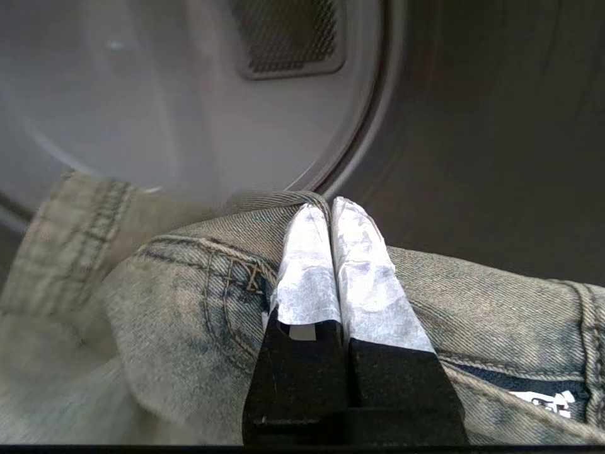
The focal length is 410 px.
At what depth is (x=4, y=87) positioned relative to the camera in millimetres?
483

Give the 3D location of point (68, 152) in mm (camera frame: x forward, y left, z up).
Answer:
(539, 311, 99)

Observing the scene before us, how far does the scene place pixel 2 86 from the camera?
482 millimetres

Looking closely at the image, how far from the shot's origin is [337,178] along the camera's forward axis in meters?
0.683

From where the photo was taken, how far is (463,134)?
1.868 feet

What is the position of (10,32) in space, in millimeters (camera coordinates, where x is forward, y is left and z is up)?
(463, 336, 223)

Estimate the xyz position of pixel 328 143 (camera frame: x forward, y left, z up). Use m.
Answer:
(0.663, -0.040, 0.134)

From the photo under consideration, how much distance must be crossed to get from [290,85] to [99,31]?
10.20 inches

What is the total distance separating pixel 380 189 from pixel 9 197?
519mm

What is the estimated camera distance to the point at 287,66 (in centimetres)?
59.5

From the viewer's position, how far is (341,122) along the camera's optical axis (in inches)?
25.88

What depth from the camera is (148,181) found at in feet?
1.896

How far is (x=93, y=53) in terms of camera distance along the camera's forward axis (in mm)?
508

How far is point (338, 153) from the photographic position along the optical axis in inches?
26.45
